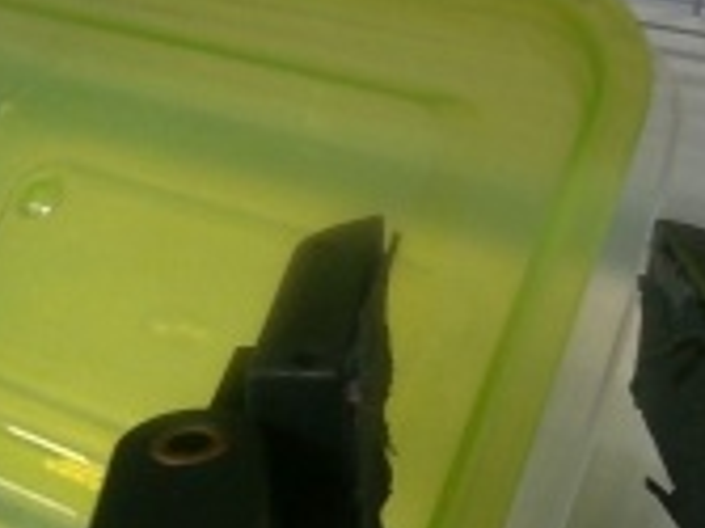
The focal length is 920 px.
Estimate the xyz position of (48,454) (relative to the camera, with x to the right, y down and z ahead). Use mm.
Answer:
(-45, 28, 140)

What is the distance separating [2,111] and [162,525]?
0.421 feet

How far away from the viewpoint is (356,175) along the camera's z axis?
0.526 feet

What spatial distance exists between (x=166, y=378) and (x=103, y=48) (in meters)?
0.068

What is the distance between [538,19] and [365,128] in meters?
0.035

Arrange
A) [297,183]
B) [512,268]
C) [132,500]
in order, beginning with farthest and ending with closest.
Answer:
[297,183]
[512,268]
[132,500]

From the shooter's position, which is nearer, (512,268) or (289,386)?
(289,386)

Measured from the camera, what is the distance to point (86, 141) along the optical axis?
171 mm

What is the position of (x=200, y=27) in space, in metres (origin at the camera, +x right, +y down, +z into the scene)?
(-0.028, -0.044, 0.173)

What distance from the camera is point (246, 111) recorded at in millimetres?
169

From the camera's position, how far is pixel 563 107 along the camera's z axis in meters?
0.149

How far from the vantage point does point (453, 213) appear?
149 mm

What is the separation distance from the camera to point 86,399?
14.5 cm

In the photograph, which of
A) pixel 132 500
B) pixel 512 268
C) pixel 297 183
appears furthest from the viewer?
pixel 297 183

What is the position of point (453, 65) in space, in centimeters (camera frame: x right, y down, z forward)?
(1.8, -3.5, 15.9)

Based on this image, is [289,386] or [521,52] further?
[521,52]

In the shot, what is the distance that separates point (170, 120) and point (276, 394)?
106 mm

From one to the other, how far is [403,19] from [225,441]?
109mm

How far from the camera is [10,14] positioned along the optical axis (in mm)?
175

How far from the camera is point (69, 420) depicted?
0.143 metres

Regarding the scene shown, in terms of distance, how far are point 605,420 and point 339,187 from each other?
6.0 centimetres

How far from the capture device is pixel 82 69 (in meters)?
0.174

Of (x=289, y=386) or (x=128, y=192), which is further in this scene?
(x=128, y=192)
